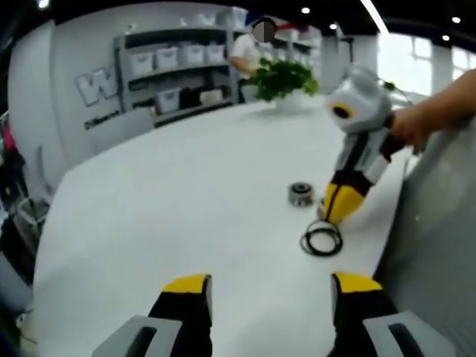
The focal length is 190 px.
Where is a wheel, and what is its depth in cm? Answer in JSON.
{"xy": [299, 193], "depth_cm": 28.4}
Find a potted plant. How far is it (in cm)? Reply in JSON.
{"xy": [283, 78], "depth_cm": 81.6}
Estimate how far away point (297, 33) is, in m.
2.871
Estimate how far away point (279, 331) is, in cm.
13.5
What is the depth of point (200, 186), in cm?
36.2
